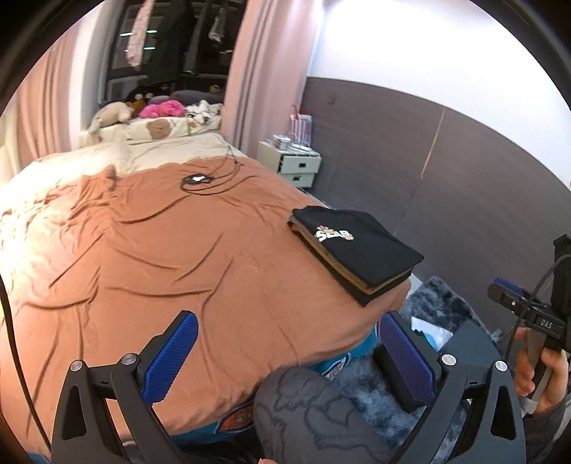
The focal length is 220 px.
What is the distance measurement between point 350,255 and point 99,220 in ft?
2.626

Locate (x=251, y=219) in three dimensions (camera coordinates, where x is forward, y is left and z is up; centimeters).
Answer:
(70.9, 11.5, 8.7)

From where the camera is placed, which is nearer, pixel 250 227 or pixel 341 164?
pixel 250 227

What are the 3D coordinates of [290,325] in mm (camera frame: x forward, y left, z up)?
(428, -6, -161)

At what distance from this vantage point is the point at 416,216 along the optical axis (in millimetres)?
1294

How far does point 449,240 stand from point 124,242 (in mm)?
1630

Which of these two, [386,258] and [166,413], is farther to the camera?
[386,258]

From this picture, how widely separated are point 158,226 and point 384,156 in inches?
57.36

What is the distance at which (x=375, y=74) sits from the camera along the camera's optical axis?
1.171m

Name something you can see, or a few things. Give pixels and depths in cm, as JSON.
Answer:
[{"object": "orange sheet", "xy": [161, 257], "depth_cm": 49.3}]

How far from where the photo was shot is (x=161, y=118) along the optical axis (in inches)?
50.35

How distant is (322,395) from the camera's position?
0.907ft

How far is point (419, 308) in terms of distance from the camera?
1.070 m

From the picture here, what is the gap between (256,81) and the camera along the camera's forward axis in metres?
1.363

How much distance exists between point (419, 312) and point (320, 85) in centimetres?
194.1

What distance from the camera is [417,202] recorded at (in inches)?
50.00

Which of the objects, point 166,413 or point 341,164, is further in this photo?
point 341,164

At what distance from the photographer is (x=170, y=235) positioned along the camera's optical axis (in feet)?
1.861
